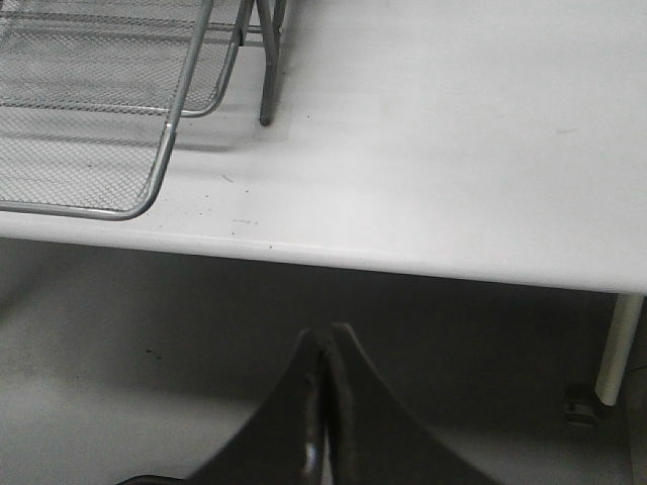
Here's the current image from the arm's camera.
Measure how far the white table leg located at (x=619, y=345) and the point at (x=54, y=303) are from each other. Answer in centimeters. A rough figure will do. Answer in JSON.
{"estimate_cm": 110}
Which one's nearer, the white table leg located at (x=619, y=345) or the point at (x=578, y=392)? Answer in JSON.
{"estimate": "white table leg located at (x=619, y=345)"}
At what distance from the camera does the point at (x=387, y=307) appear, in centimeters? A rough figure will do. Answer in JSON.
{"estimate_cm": 92}
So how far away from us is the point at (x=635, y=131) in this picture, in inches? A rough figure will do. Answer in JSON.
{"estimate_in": 15}
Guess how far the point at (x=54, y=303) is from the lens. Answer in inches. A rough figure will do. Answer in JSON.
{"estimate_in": 45}
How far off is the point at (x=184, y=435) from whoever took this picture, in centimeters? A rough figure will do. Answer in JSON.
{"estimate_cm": 100}
